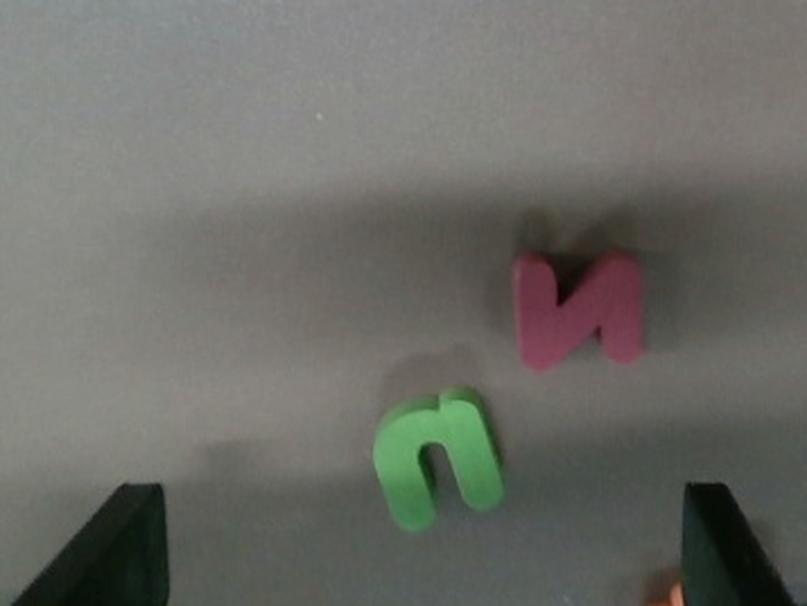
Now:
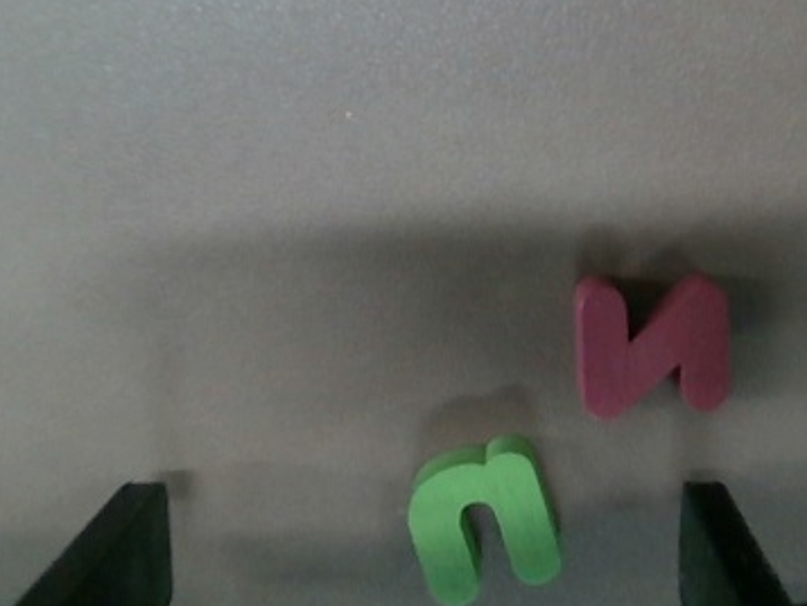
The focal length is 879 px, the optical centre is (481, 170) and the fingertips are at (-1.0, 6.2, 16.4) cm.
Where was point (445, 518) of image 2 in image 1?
[405, 455]
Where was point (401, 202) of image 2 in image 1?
[365, 188]
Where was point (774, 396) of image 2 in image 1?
[681, 350]
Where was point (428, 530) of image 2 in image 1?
[390, 466]
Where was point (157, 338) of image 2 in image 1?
[155, 308]
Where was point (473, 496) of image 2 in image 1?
[428, 437]
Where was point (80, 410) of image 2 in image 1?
[87, 372]
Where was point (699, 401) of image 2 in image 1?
[618, 356]
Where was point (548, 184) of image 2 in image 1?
[491, 174]
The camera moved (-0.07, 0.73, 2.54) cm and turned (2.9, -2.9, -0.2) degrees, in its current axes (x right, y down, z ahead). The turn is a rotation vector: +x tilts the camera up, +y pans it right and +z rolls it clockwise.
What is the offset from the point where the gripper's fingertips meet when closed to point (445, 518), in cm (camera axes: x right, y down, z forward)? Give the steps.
In image 1: (405, 455)
Lens distortion: small
Without the rotation = (405, 455) rotated by (-2.9, 2.9, 0.2) degrees = (448, 504)
Disparity in y = 504 - 518 = -14 px
Pixels from centre = 504 - 170 = 334 px
Depth = (focal length · move down - pixels from centre · move ahead) / disparity = (879 · 0.73 - 334 · 2.54) / (-14) = (641.67 - 848.36) / (-14) = -206.69 / (-14) = 14.8 cm
Right of the camera = (x - centre x) · depth / focal length = (445 - 481) · 14.8 / 879 = -0.6 cm
Down from the camera = (y - centre y) · depth / focal length = (518 - 170) · 14.8 / 879 = 5.9 cm
Offset = (right, down, depth) - fingertips = (-0.6, 5.9, 14.8) - (-1.0, 6.2, 16.4) = (0.4, -0.3, -1.6) cm
Would the fingertips close on that exact spot? yes
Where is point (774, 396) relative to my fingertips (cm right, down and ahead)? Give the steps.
In image 1: (681, 350)
Lens distortion: small
Without the rotation = (681, 350) rotated by (-2.9, 2.9, 0.2) degrees = (730, 400)
Disparity in x = 730 - 774 = -44 px
Pixels from centre = 730 - 481 = 249 px
Depth = (focal length · move right - pixels from centre · move ahead) / disparity = (879 · (-0.07) - 249 · 2.54) / (-44) = (-61.53 - 632.46) / (-44) = -693.99 / (-44) = 15.8 cm
Right of the camera = (x - centre x) · depth / focal length = (774 - 481) · 15.8 / 879 = 5.3 cm
Down from the camera = (y - centre y) · depth / focal length = (396 - 170) · 15.8 / 879 = 4.1 cm
Offset = (right, down, depth) - fingertips = (5.3, 4.1, 15.8) - (-1.0, 6.2, 16.4) = (6.3, -2.1, -0.6) cm
Would the fingertips close on that exact spot? no
